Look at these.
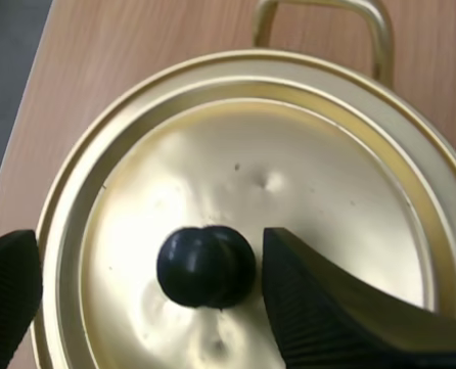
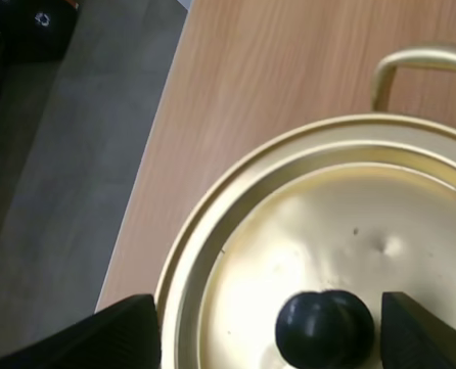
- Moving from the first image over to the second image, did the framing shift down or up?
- Up
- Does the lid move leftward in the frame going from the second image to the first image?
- Yes
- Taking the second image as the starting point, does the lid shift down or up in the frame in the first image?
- Up
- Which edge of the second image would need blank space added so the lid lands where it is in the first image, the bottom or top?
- Bottom
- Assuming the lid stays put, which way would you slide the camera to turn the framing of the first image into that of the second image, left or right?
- Left
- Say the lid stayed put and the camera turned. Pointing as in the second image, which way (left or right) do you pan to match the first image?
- Right
